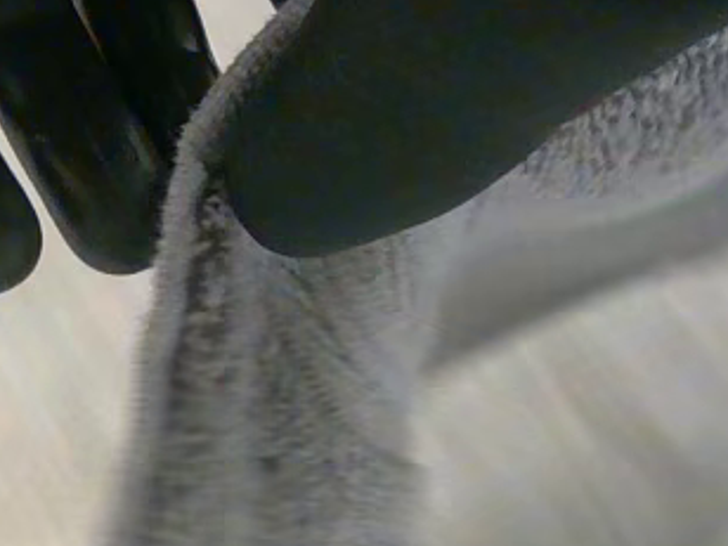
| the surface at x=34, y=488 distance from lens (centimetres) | 53.6 |
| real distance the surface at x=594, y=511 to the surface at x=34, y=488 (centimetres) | 35.4 |
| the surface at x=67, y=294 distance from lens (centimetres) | 55.3 |
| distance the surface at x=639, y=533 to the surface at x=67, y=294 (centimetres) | 39.5 |
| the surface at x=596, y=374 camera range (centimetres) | 63.0 |
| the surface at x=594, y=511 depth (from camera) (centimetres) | 61.9 |
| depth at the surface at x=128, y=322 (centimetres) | 56.0 |
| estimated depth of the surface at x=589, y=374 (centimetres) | 62.9 |
